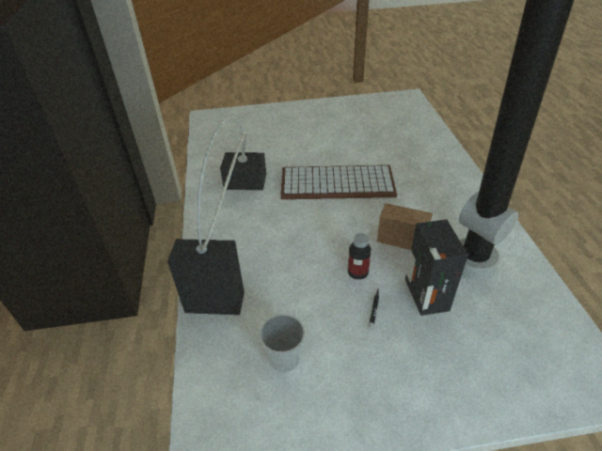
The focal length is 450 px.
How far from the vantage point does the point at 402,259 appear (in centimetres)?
101.9

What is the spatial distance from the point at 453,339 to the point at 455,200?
42.4cm

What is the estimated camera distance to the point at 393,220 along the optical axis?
3.280 ft

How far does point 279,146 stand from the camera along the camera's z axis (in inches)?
54.03

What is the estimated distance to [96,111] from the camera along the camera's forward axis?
6.019 feet

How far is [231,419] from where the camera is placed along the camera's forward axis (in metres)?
0.76

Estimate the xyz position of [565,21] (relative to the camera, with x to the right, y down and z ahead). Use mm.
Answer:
(356, -275, 611)

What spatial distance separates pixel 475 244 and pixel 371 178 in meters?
0.37

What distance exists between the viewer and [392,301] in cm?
93.6

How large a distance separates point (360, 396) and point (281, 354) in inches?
6.25

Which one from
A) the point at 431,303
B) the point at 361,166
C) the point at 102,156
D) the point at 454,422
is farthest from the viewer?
the point at 102,156

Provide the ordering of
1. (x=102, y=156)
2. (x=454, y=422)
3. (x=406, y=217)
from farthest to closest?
(x=102, y=156) > (x=406, y=217) > (x=454, y=422)

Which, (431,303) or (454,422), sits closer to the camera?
(454,422)

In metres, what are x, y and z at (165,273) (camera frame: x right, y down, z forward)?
(-0.671, 0.239, 2.242)

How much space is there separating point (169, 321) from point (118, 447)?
0.55m

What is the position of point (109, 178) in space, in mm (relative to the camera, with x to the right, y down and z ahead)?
(-800, -199, 1898)

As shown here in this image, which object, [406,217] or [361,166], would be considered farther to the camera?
[361,166]

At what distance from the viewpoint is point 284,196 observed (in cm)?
117.7

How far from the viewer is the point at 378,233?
3.417 feet

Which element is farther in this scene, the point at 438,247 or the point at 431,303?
the point at 431,303

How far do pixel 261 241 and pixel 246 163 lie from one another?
0.23m

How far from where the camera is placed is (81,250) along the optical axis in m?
1.74

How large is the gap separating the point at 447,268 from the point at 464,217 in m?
0.15
